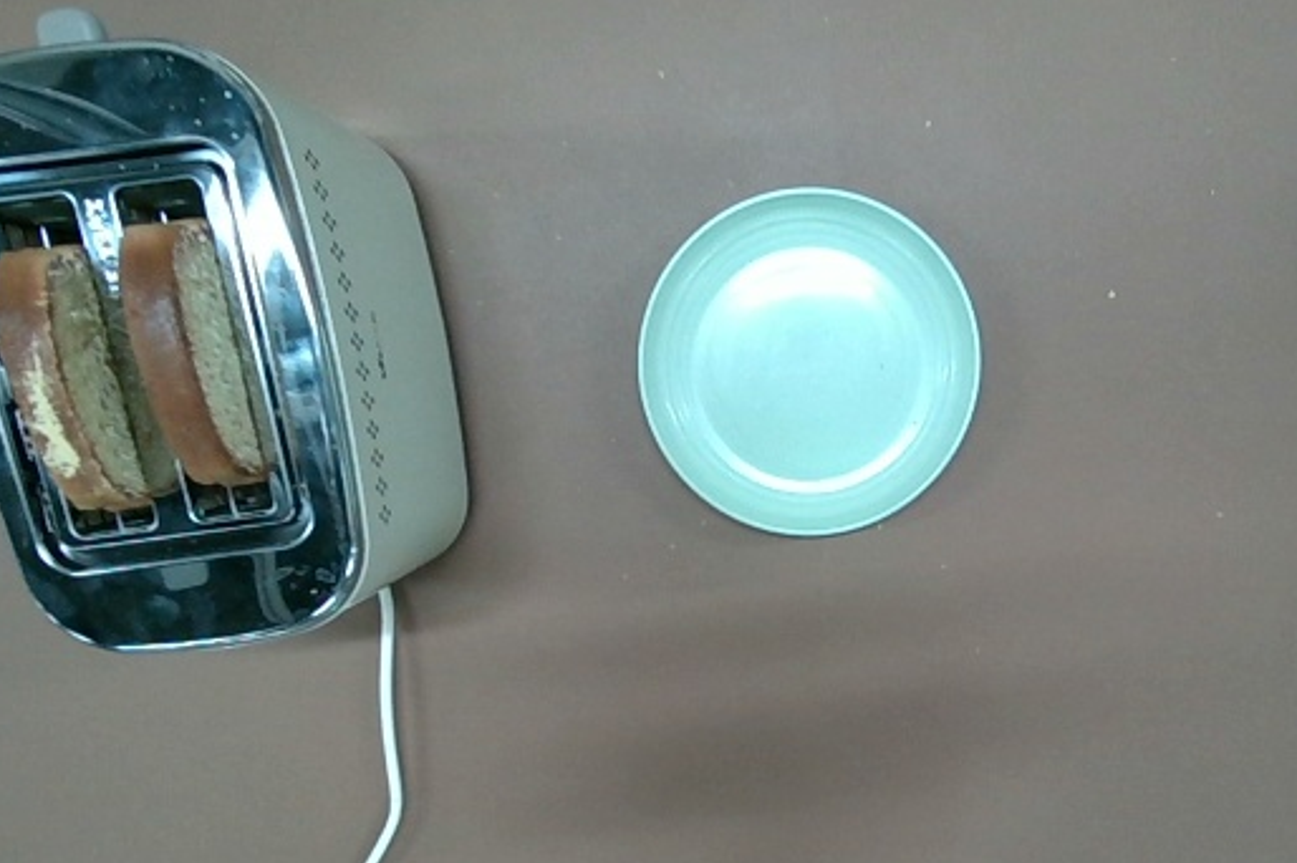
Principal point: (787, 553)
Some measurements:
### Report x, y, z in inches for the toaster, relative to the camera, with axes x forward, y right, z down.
(15.2, -10.7, -6.5)

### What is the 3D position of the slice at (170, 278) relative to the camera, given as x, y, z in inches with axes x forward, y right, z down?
(14.2, -9.1, -4.0)

